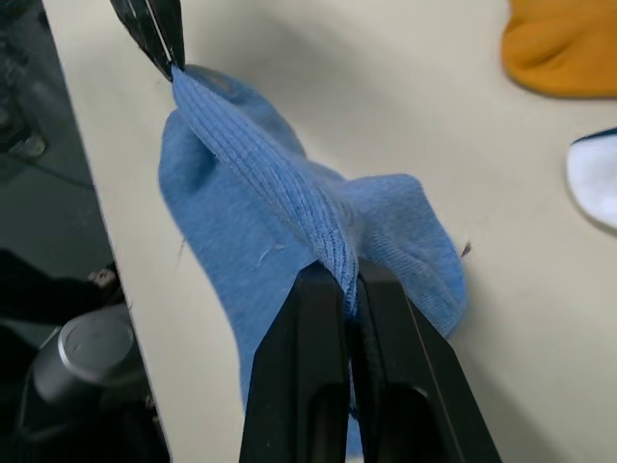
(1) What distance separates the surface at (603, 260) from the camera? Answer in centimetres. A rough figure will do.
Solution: 16cm.
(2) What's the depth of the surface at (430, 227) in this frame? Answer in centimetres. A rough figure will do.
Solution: 16cm.
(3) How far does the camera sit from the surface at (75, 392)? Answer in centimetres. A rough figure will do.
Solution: 32cm.
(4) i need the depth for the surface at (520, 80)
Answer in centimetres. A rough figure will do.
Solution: 20cm.
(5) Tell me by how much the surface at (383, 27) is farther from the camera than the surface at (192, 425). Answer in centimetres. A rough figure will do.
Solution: 8cm.
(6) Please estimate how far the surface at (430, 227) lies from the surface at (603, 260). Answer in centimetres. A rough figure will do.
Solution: 8cm.
